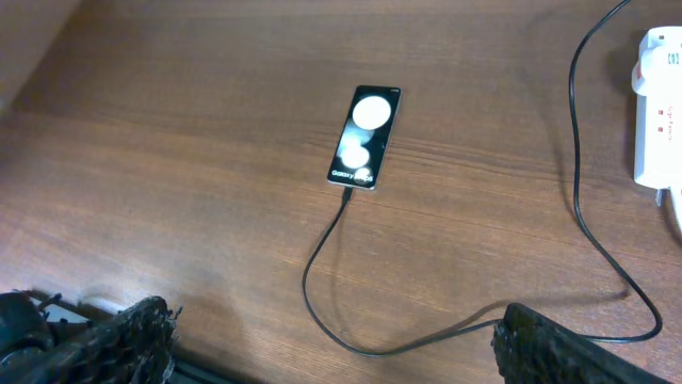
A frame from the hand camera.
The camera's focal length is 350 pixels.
- If the phone got shoved away from the charger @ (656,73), would it move to the right from the camera's view?
= no
- A caption banner slides in from one edge of the photo. From which edge, bottom or top, must it come to cover the charger before the phone?
= top
- If the phone is handed over to where the charger sits, which way does it travel in the image, left or right?
= right
